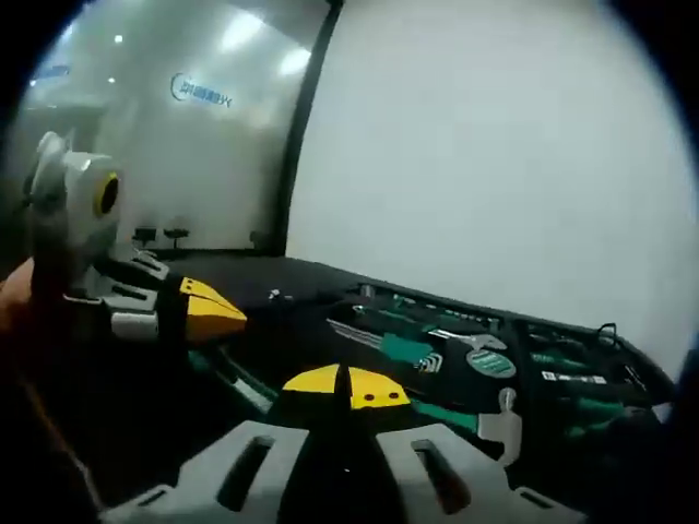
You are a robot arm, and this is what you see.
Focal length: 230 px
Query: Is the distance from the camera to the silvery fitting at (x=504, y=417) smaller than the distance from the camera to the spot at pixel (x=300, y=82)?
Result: yep
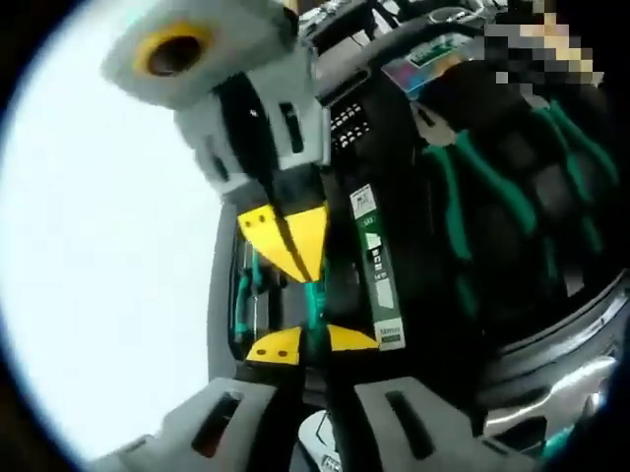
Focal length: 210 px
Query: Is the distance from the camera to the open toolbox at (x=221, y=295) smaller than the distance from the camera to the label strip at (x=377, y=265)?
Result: nope
